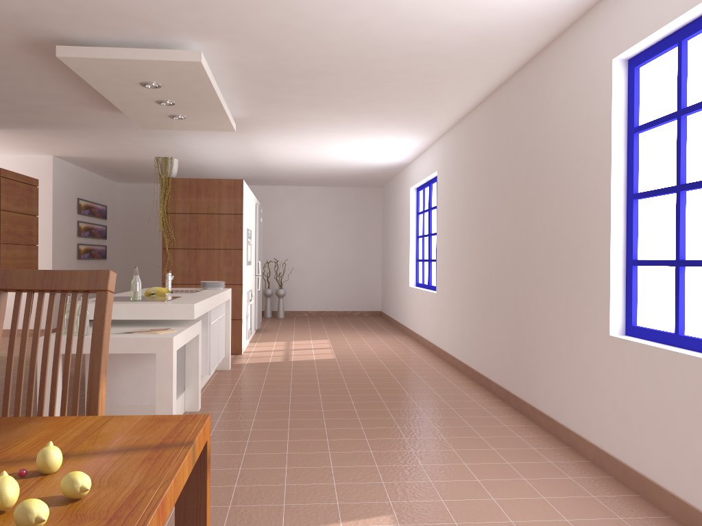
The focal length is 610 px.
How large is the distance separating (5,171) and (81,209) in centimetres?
328

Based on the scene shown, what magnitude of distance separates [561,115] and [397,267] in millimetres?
6227

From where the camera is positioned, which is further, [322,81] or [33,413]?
[322,81]

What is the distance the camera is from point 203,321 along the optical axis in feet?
16.1

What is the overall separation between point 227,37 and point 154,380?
2.24 m

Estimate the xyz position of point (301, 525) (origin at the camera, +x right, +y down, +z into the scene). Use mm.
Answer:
(-204, 1077, 2490)

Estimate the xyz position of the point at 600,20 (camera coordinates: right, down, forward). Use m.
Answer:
(1.34, -1.31, 3.28)

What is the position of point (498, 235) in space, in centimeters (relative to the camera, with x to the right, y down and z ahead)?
(119, -22, 493)

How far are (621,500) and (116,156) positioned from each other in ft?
25.1

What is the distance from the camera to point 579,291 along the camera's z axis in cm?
350

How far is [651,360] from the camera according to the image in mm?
2780

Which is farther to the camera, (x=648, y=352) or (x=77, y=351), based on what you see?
(x=648, y=352)

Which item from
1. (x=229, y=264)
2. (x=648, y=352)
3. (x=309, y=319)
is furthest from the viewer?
(x=309, y=319)

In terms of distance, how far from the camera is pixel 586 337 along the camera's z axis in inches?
134

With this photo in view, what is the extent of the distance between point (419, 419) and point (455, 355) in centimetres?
216

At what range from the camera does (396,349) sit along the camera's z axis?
7408mm

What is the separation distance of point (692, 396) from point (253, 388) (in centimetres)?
348

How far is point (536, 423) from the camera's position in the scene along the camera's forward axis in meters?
4.08

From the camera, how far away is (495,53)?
4.11m

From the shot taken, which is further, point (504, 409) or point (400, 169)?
point (400, 169)

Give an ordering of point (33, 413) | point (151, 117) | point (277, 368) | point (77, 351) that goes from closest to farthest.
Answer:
point (77, 351), point (33, 413), point (151, 117), point (277, 368)

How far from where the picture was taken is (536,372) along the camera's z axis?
4120mm

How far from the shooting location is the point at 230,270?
22.7 ft
